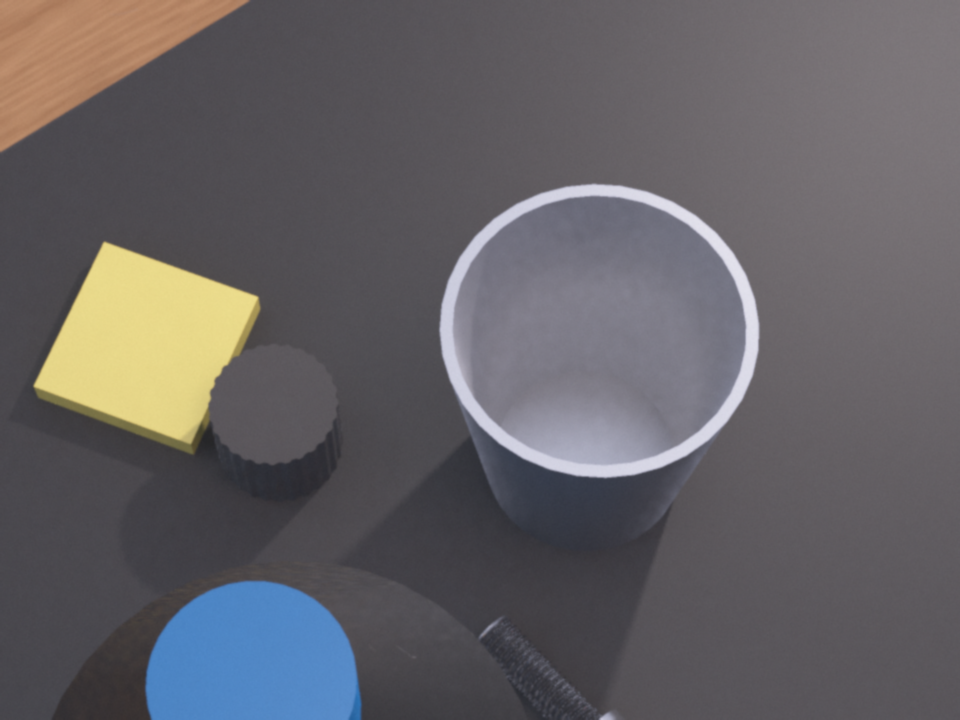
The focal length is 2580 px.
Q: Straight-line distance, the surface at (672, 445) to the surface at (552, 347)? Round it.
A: ~4 cm
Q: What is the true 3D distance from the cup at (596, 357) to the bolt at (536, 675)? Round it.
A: ~9 cm
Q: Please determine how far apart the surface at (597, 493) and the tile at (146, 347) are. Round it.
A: ~15 cm
